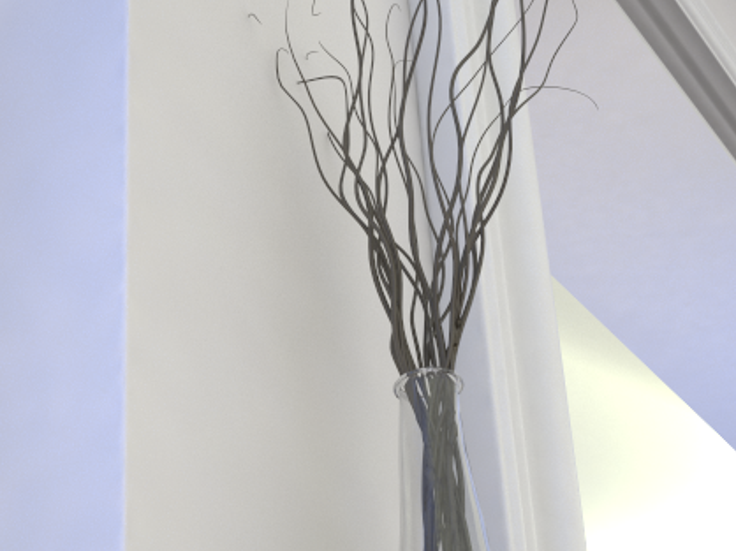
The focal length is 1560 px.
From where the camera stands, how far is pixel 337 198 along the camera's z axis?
749mm

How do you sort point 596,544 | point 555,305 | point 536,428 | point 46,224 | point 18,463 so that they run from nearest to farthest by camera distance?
point 18,463, point 46,224, point 536,428, point 596,544, point 555,305

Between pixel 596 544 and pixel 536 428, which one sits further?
pixel 596 544

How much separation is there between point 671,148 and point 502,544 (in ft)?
2.21

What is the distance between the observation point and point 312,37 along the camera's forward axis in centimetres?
84

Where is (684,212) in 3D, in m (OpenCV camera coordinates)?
(0.26, -0.05, 1.32)

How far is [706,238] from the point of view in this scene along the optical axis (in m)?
1.36

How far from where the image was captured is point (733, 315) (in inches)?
53.1

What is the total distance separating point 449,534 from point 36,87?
0.90ft

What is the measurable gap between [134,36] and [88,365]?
0.16 meters

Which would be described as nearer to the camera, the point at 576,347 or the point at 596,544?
the point at 596,544

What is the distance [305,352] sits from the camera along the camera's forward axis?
2.34ft

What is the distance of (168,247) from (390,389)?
0.17 m

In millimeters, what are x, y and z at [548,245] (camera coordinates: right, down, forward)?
(115, -18, 1011)

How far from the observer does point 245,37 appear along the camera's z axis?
0.78m

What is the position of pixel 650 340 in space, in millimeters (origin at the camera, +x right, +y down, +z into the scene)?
(203, 47, 1126)

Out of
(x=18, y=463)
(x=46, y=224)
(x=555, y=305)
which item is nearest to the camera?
(x=18, y=463)

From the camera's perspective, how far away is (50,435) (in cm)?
60

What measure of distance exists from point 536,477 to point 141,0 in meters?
0.31

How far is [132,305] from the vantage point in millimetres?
611

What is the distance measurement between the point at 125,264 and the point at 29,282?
0.06 meters

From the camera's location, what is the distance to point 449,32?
94 cm
